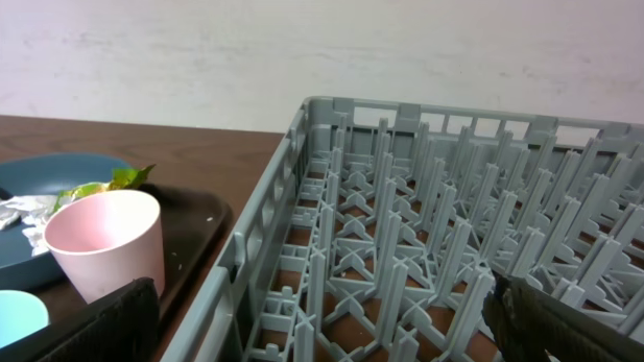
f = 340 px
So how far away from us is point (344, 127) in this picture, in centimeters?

49.4 cm.

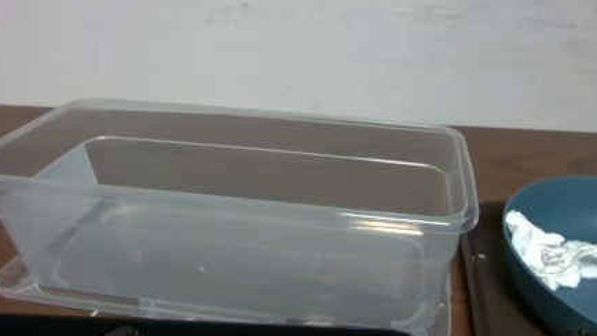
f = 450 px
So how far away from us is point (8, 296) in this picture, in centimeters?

34.2 cm.

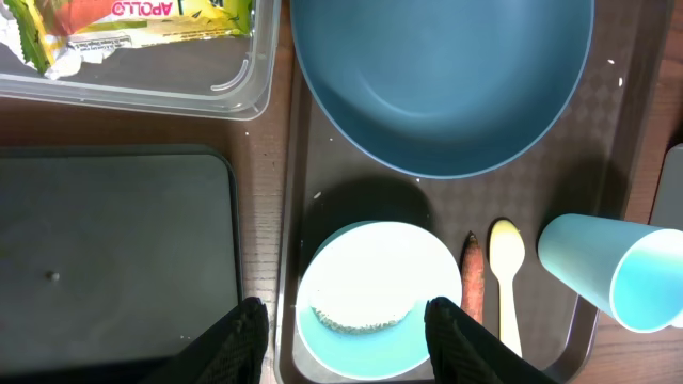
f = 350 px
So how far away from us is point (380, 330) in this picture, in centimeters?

28.8 cm.

